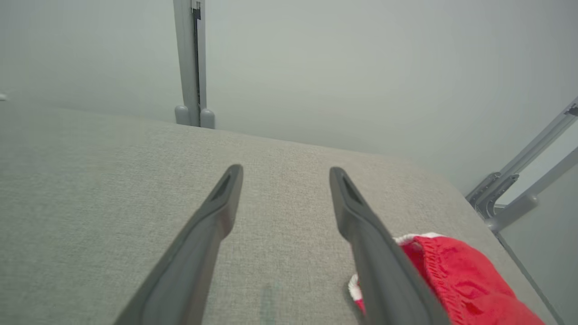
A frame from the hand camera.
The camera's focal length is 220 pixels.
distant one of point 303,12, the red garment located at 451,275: Point 303,12.
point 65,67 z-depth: 54.2 centimeters.
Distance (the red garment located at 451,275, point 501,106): 63.5 centimeters.
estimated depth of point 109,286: 16.9 centimeters.
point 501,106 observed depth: 58.0 centimeters.
